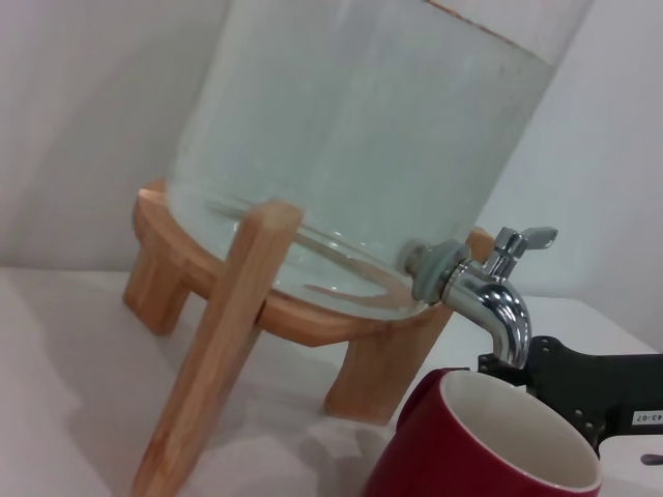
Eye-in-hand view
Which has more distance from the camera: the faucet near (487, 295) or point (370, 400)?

point (370, 400)

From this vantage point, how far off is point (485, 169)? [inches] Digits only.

10.7

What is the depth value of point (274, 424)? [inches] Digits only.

13.8

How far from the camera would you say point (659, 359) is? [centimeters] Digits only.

31.2

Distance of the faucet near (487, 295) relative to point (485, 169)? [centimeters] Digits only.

5.4

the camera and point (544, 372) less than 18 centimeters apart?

no

